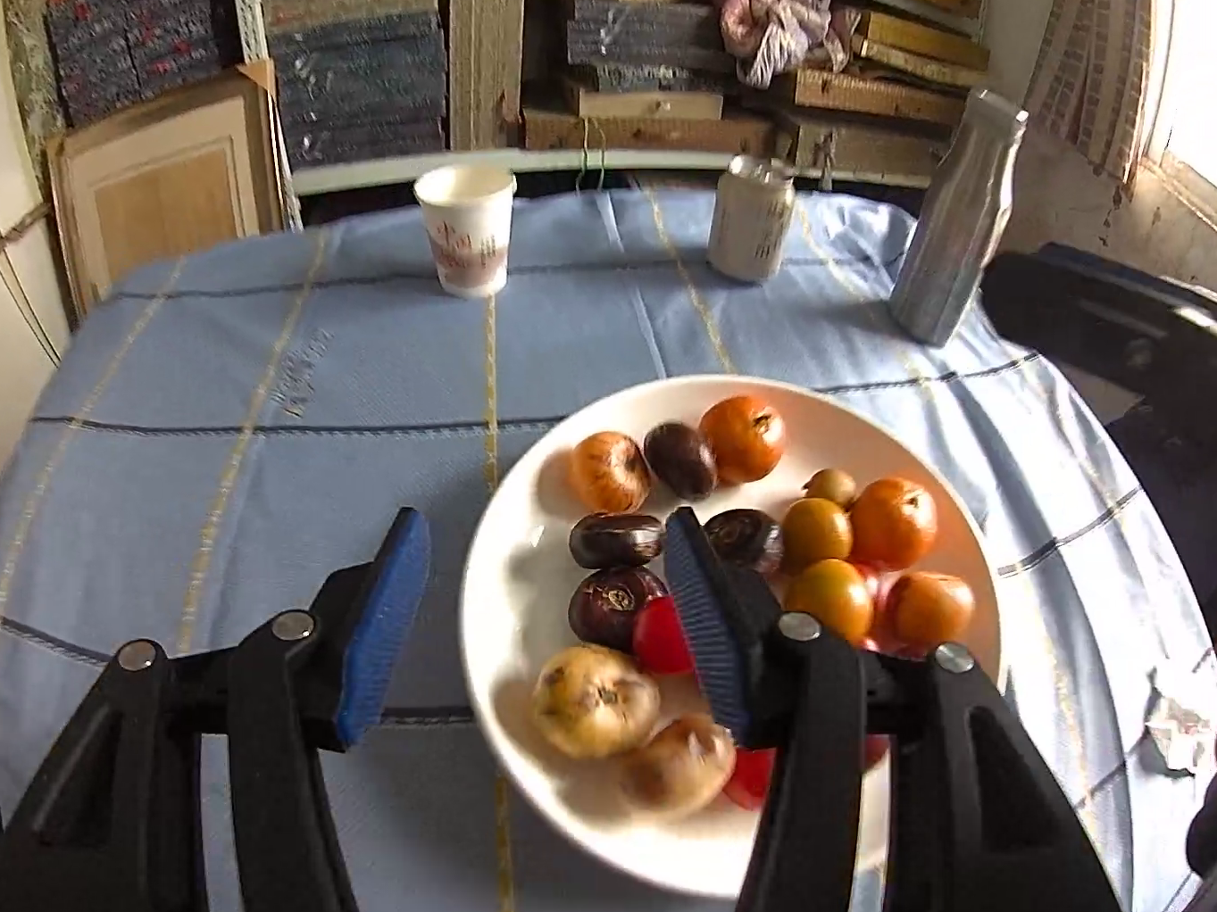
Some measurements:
<question>To fix the centring error on the metal bottle @ <966, 210>, should the camera be rotated left or right?</question>
<answer>right</answer>
<question>Which side of the paper cup, left or right as the camera sees it, would you poke so that it slides closer to the metal bottle @ <966, 210>?</question>
<answer>left</answer>
